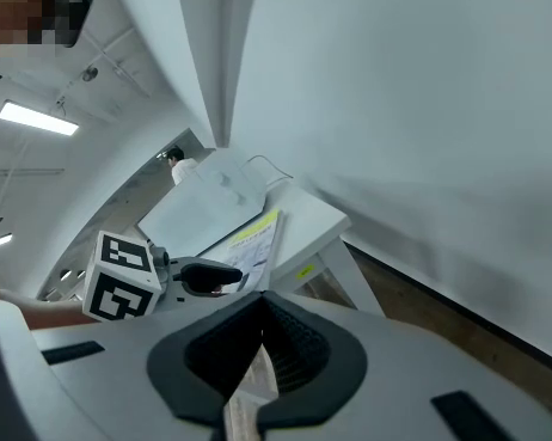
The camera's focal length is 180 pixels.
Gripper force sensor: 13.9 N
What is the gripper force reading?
13.9 N

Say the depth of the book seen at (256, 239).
424 mm.

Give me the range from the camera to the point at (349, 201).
850 mm.

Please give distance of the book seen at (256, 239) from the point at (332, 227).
188 mm.

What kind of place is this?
An indoor room with white walls

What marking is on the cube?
The white cube has black, square, code-like markers on its faces.

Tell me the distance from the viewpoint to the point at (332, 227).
309 mm.

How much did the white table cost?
I can't tell the table's price from a photo.

